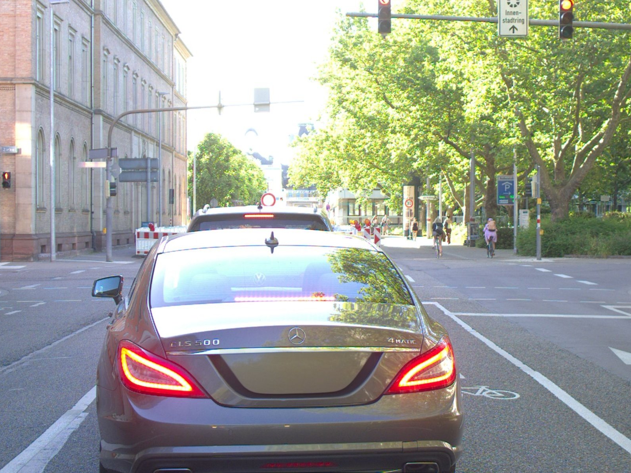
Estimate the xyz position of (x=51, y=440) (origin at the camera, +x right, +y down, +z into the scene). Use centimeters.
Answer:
(-182, 140, 935)

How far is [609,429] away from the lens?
981cm

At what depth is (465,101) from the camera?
66.3m

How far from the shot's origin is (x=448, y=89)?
2589 inches

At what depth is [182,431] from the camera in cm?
610

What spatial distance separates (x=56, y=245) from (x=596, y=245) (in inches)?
780

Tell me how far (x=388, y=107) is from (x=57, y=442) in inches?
2578

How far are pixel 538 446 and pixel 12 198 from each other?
37.6 metres

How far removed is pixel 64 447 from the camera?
908 cm

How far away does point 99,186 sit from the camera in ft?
185

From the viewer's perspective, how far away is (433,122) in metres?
68.5

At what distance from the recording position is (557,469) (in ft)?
27.0

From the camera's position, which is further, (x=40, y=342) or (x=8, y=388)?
(x=40, y=342)

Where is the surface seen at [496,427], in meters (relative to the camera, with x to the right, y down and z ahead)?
(1.32, 1.38, 9.84)

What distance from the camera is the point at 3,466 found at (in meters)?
8.44

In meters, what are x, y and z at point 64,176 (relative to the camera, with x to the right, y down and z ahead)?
(-8.36, -2.00, 45.09)

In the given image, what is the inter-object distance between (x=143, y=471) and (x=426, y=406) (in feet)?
4.34

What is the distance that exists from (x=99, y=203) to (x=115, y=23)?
7.88 metres

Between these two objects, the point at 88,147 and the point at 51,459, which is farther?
the point at 88,147

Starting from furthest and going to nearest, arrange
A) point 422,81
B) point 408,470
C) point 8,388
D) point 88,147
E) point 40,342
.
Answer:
point 422,81, point 88,147, point 40,342, point 8,388, point 408,470

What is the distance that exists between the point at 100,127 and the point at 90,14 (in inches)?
190

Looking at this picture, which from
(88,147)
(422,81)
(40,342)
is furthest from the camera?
(422,81)

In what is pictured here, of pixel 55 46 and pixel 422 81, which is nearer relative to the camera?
pixel 55 46
